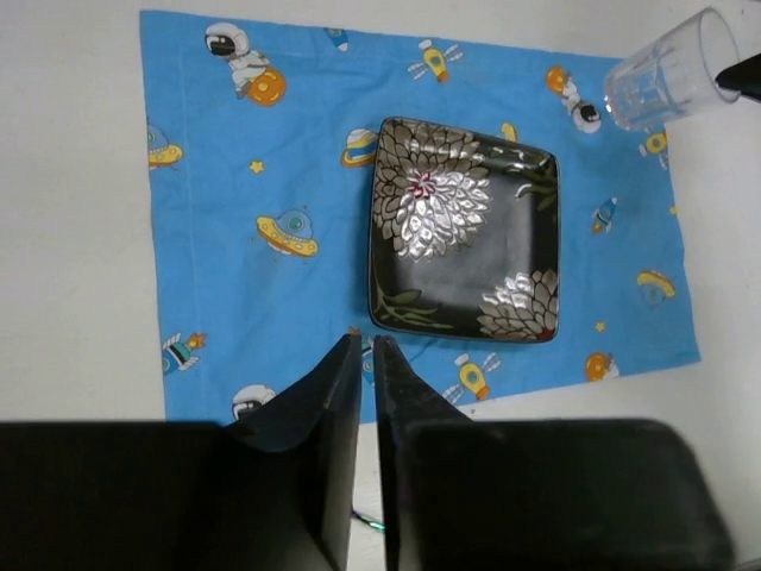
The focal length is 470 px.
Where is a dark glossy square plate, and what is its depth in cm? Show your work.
Pixel: (464, 226)
Endpoints: (460, 336), (472, 133)
Size in the image = sqrt((472 - 460)^2 + (336 - 133)^2) = 203 px
True size ≈ 19.2 cm
Depth = focal length * true size / size in the image = 470 * 19.2 / 203 = 44.5 cm
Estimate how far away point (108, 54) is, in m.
0.369
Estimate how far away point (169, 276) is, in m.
0.366
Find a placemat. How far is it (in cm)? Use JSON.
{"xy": [268, 113], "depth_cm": 40.2}
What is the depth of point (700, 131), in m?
0.565
